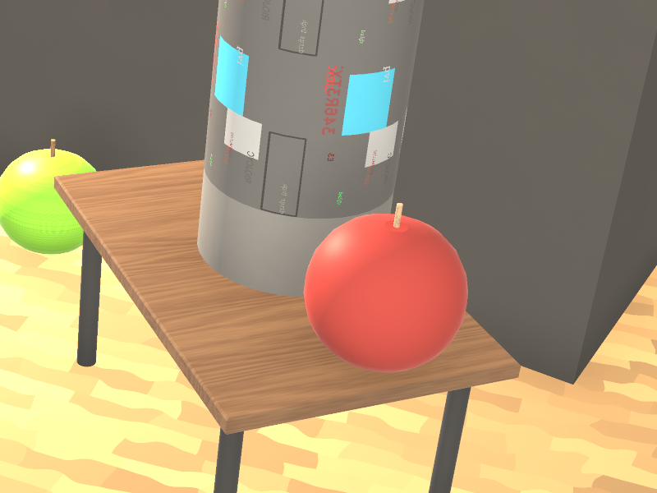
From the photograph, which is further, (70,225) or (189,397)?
(70,225)

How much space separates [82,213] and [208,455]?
0.131m

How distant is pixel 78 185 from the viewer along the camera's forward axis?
0.762 m

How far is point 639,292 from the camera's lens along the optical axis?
0.941m

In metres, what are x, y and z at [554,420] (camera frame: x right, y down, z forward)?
(0.118, 0.091, 0.811)

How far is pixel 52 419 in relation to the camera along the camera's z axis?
2.489 feet

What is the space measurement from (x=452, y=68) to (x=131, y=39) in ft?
0.647

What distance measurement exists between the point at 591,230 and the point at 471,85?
0.319 ft

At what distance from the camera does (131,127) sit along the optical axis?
91.1 cm

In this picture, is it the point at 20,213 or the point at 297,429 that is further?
the point at 20,213

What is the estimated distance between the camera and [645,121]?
79.2 cm

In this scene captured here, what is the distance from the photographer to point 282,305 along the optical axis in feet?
2.251

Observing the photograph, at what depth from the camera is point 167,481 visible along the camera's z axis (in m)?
0.728

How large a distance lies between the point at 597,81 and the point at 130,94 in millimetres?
282

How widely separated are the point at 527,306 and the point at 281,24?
26.8 cm

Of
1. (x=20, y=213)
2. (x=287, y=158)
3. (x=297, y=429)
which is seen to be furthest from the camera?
(x=20, y=213)

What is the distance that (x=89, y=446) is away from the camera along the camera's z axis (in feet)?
2.439

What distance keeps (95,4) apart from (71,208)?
182 millimetres

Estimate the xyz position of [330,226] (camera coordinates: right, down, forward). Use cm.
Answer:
(0.1, -0.9, 67.9)

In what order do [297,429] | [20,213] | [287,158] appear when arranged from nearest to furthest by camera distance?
[287,158], [297,429], [20,213]

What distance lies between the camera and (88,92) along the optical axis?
915 millimetres

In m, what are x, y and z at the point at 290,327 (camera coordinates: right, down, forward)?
(-0.016, 0.035, 0.671)
